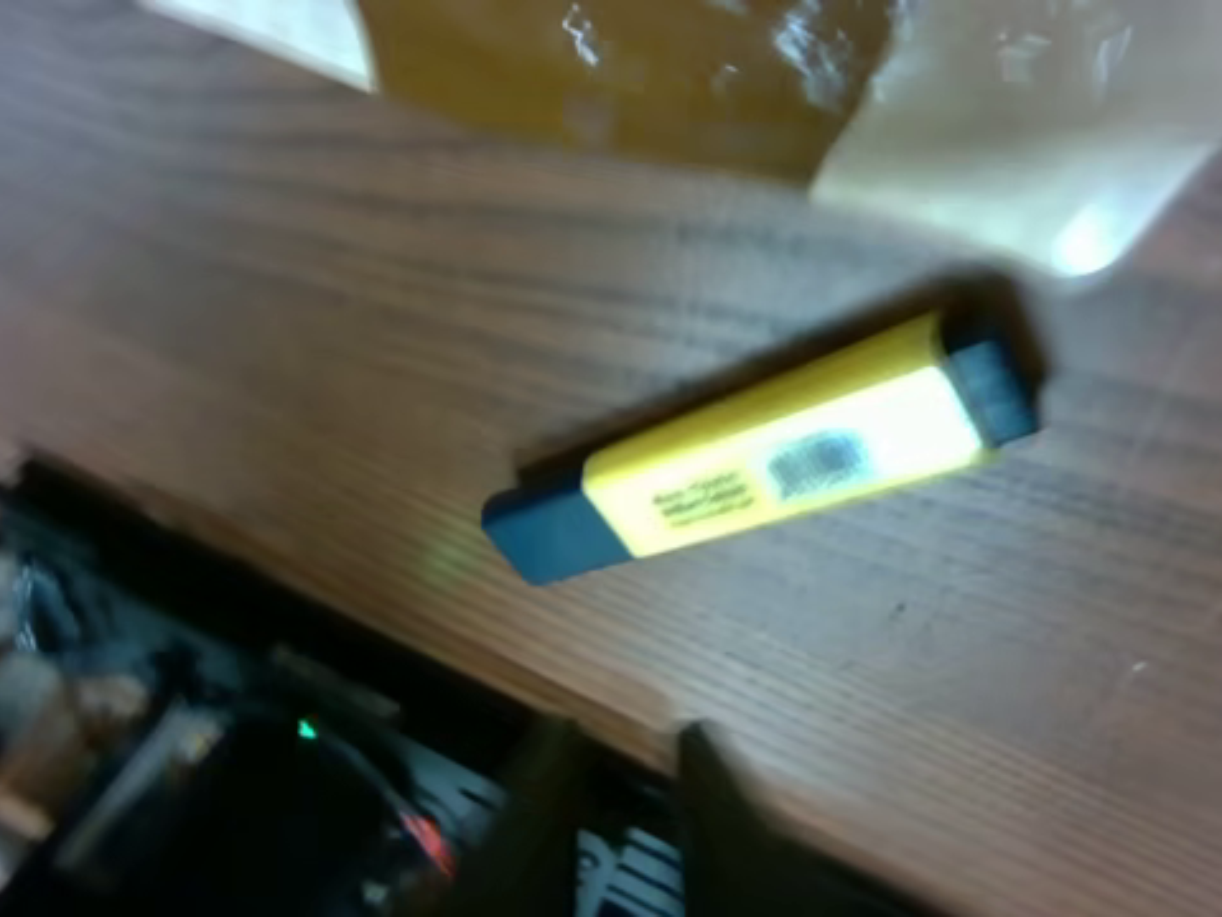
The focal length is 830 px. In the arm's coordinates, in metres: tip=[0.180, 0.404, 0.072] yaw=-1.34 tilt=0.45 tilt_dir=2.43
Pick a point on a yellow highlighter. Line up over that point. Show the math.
Yellow highlighter: at (902, 408)
Spot straight below the gripper: (782, 425)
Gap right in the image ≈ 0.019 m
Gap up in the image ≈ 0.008 m
Image right, in the arm's axes = (cos(yaw), sin(yaw)) = (cos(-1.34), sin(-1.34)) = (0.229, -0.973)
Image up, in the arm's axes = (-sin(yaw), cos(yaw)) = (0.973, 0.229)
Move = gap right × image right + gap up × image up = 0.019 × (0.229, -0.973) + 0.008 × (0.973, 0.229) = (0.012, -0.017) m
Goal = tip + move = (0.180, 0.404) + (0.012, -0.017) = (0.192, 0.387) m
Length of the move = √(0.012² + (-0.017)²) = 0.021 m
Lined up before the move (within 0.02 m)? 0.021 ≥ 0.02, so no
